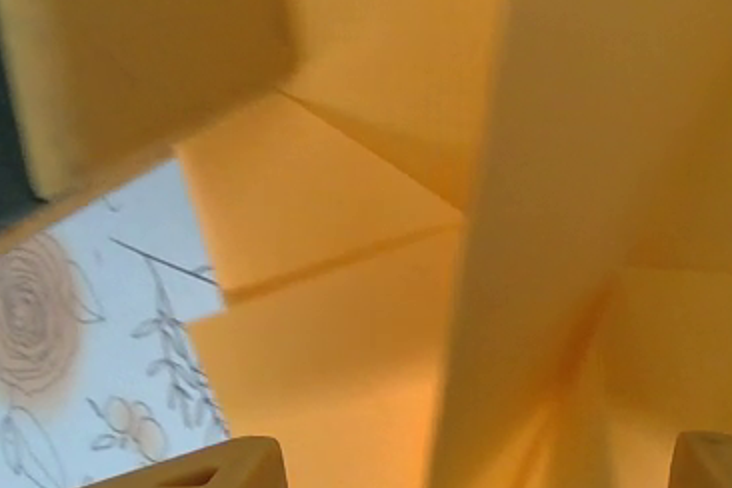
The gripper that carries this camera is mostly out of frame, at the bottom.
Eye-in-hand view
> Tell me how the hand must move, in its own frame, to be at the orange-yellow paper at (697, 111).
2.7cm to the right, 3.8cm up, 2.2cm forward
